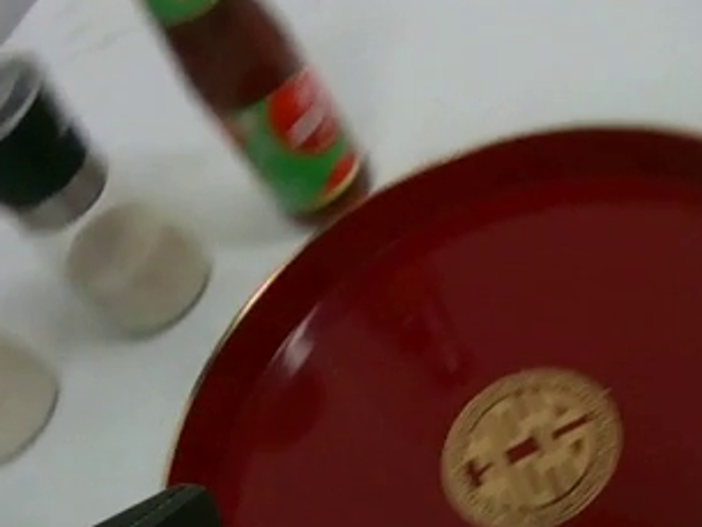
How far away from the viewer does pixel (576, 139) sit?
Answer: 40.4 centimetres
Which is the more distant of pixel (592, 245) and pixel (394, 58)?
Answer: pixel (394, 58)
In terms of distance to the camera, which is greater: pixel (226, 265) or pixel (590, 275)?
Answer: pixel (226, 265)
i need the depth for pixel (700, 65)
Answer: 43.5 centimetres
